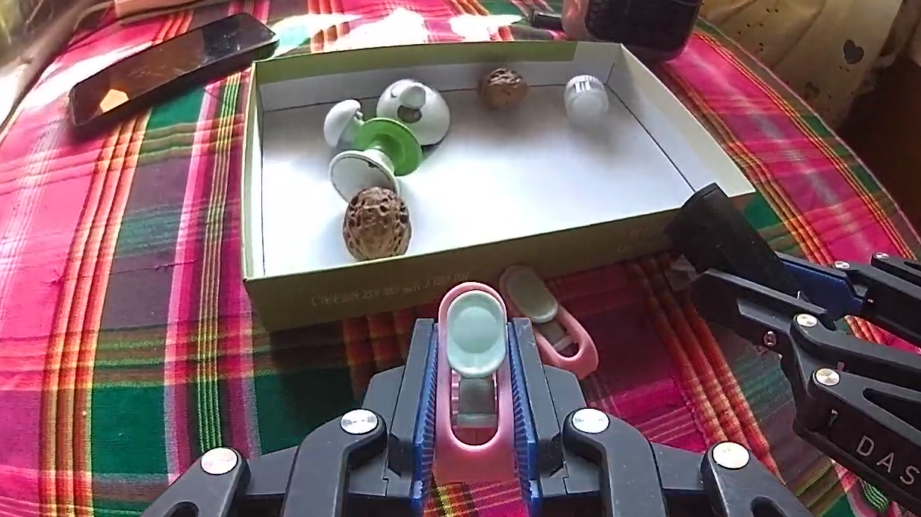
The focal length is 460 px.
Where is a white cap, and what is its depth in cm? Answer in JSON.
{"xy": [583, 97], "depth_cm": 26.2}
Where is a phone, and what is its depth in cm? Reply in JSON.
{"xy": [171, 66], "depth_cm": 25.4}
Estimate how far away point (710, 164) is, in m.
0.237
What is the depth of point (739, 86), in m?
0.378
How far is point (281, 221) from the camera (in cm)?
19.5
